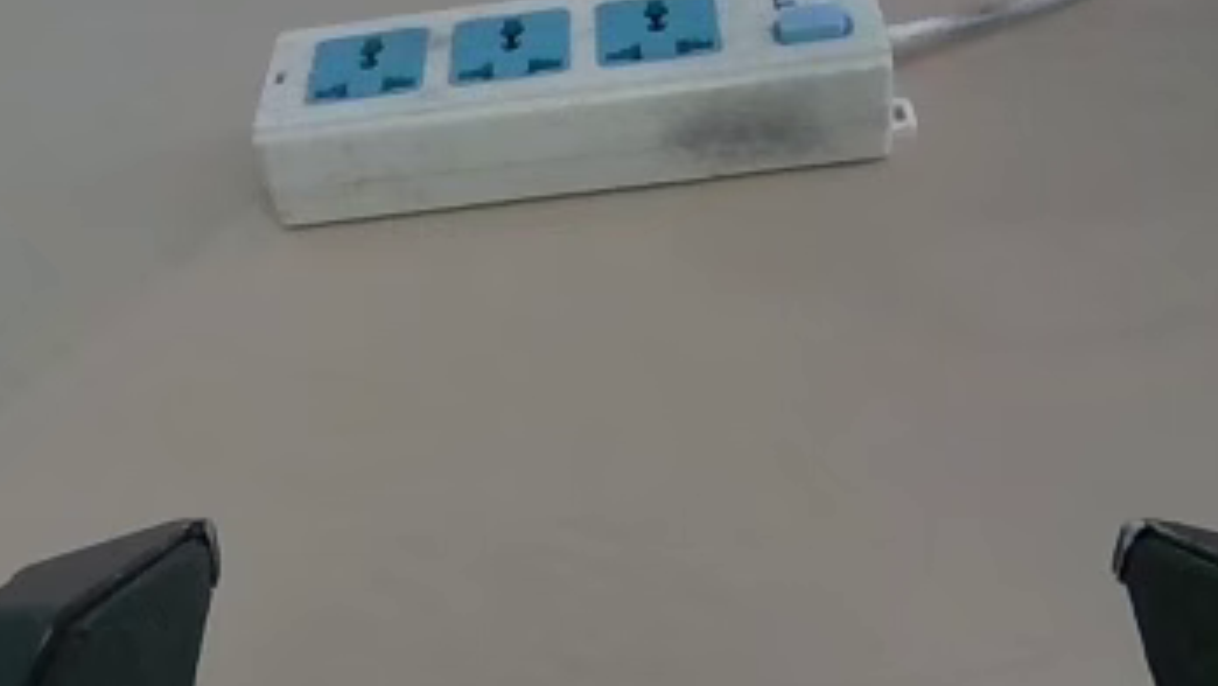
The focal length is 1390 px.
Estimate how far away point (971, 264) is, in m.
0.347
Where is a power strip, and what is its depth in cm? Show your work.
Location: (684, 78)
Edge pixels: (258, 128), (891, 54)
Size in the image = sqrt((891 - 258)^2 + (128 - 54)^2) = 637 px
Actual size: about 17.1 cm
Distance from the camera = focal length * actual size / size in the image = 1390 * 17.1 / 637 = 37.3 cm
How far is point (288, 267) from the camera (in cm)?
38.8
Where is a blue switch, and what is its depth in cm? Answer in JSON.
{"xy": [817, 22], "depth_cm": 36.8}
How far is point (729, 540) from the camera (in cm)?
30.2
